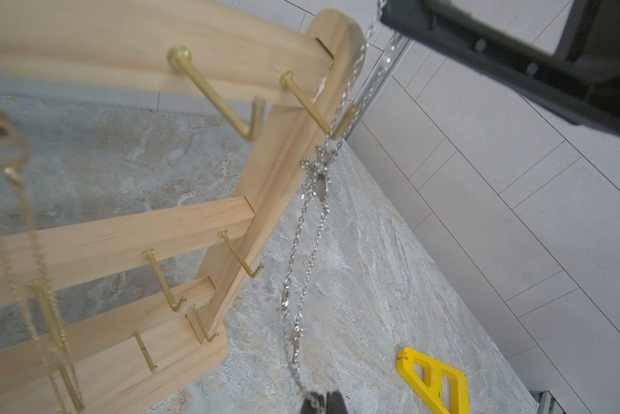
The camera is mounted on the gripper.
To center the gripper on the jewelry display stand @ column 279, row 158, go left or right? left
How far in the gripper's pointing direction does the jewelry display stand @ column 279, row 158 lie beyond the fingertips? 3.4 inches
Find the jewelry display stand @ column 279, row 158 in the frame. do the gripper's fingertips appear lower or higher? lower
